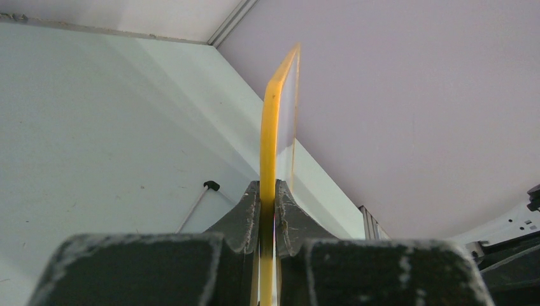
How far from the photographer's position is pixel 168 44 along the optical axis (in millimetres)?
607

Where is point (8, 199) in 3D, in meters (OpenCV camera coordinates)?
(-0.207, 0.037, 0.213)

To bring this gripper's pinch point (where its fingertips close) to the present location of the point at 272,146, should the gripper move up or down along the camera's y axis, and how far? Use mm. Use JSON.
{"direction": "up", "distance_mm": 22}

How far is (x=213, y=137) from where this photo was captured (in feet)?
1.638

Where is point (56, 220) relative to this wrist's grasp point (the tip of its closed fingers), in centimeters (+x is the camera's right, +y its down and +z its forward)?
(-17.9, 3.8, 7.9)

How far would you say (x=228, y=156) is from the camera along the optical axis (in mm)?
496

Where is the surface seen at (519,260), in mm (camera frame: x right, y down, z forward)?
(161, 69, 176)

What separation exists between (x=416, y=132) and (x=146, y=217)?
0.782m

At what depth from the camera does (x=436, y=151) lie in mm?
820

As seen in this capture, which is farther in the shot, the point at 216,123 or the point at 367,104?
the point at 367,104

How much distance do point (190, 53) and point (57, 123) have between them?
0.437 metres

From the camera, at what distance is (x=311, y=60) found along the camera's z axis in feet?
2.680

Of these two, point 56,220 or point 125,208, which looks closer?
point 56,220

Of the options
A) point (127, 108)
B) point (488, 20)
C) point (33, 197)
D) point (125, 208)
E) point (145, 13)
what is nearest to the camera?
point (33, 197)

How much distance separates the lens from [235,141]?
553 mm

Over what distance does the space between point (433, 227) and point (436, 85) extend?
0.464 m

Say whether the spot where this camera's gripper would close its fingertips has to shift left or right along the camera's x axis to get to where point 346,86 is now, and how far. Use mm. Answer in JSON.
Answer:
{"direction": "right", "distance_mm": 225}

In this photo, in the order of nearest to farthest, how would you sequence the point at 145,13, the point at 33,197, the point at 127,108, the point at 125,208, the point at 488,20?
the point at 33,197, the point at 125,208, the point at 127,108, the point at 145,13, the point at 488,20

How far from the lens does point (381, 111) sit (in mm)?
819

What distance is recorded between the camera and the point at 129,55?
1.529 feet

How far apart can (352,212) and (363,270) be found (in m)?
0.842

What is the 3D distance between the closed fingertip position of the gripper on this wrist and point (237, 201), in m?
0.293

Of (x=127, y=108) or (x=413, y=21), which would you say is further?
(x=413, y=21)

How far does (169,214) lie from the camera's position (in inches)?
12.53

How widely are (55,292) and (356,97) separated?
2.819ft

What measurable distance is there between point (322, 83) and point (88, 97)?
25.14 inches

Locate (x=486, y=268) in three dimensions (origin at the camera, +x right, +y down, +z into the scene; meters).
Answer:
(0.152, 0.081, 0.192)
